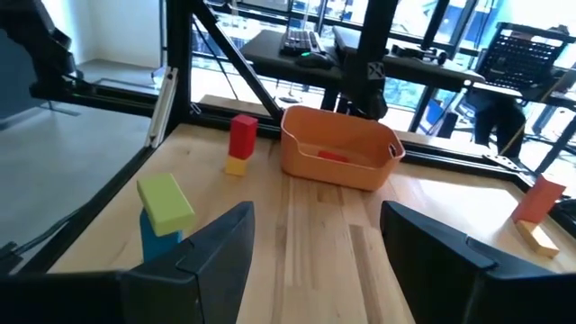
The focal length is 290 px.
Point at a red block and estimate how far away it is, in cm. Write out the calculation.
Pixel: (245, 124)
Edges: (240, 158), (245, 115)
Size in the image = sqrt((245 - 240)**2 + (158 - 115)**2) = 43 px
Actual size ~ 6.6 cm
Depth = focal length * actual size / size in the image = 290 * 6.6 / 43 = 44.5 cm
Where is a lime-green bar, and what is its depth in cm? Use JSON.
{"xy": [171, 211], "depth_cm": 22.7}
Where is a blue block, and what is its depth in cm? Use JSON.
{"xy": [157, 246], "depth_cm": 25.1}
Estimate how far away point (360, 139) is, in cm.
58.0
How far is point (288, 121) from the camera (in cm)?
54.5
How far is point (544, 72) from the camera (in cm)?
197.7
